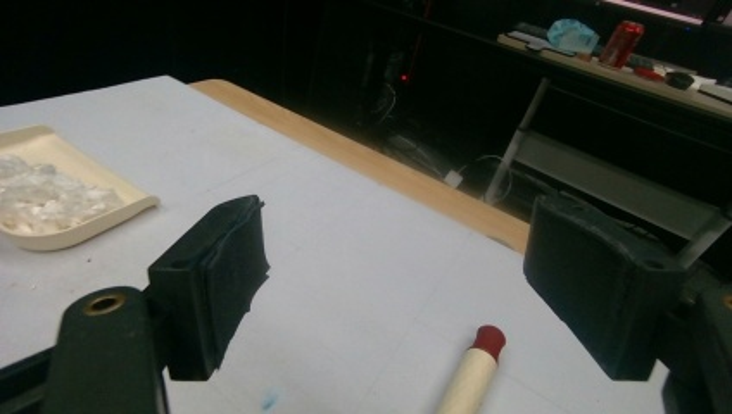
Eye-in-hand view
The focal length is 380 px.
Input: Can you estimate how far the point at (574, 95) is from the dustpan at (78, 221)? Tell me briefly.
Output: The 3D distance between the dustpan at (78, 221) and the point at (574, 95) comes to 152.6 cm.
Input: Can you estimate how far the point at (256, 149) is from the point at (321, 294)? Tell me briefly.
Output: The 3D distance between the point at (321, 294) and the point at (256, 149) comes to 23.1 cm.
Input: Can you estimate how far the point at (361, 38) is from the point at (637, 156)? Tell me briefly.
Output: The 3D distance between the point at (637, 156) and the point at (361, 38) comes to 112.1 cm.
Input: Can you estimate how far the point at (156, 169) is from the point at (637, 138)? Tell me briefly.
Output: The 3D distance between the point at (637, 138) and the point at (156, 169) comes to 154.1 cm.
